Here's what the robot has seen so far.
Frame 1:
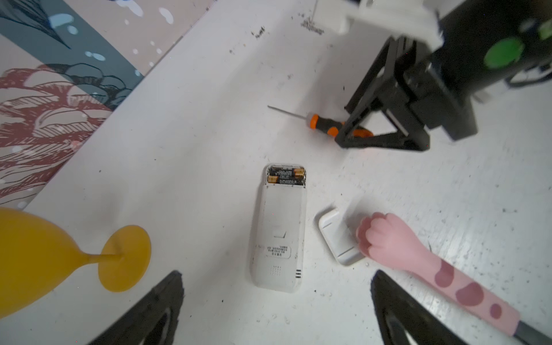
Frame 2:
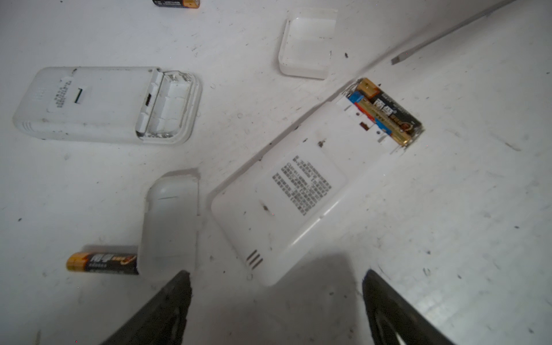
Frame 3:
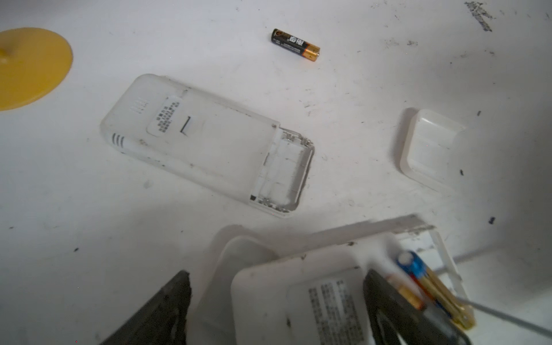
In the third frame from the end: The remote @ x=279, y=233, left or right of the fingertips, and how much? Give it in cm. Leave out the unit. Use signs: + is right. 0.7
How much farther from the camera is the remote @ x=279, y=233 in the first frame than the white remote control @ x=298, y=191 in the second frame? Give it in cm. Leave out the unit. 11.5
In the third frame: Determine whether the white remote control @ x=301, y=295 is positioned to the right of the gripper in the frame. yep
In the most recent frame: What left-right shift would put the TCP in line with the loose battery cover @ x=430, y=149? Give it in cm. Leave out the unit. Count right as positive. 11.8
